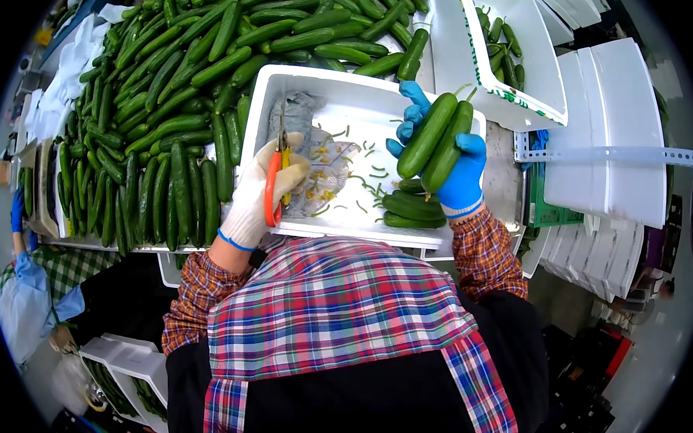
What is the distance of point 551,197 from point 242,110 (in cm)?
80.5

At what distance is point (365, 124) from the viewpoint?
455 mm

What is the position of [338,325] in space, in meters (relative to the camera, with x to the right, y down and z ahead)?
(-0.007, 0.097, 0.197)

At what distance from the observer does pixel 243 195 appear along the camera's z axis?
0.282 meters

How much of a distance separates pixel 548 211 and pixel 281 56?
0.824 metres

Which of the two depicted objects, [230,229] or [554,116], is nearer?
[230,229]

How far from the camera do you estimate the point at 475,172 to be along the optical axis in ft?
0.938

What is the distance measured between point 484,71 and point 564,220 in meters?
0.585

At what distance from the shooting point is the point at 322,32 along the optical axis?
34.7cm

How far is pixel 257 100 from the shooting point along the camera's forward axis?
320 millimetres

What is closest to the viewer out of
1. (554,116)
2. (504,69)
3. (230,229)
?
(230,229)

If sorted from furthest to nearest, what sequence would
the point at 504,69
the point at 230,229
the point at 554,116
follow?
1. the point at 504,69
2. the point at 554,116
3. the point at 230,229

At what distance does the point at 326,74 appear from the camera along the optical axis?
0.338 meters

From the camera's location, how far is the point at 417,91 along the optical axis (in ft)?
0.883

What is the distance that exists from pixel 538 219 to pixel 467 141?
510 millimetres

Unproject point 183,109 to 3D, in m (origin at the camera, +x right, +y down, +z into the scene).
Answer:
(-0.321, -0.211, 0.353)

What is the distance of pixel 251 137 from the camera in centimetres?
32.6

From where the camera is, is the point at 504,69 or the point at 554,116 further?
the point at 504,69

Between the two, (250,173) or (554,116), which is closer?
(250,173)

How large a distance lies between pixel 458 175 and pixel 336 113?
10.82 inches

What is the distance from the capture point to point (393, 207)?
1.440 ft

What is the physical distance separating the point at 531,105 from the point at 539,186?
0.981 feet

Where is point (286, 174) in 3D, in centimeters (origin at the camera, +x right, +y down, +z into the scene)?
(-7.4, -5.2, 28.5)
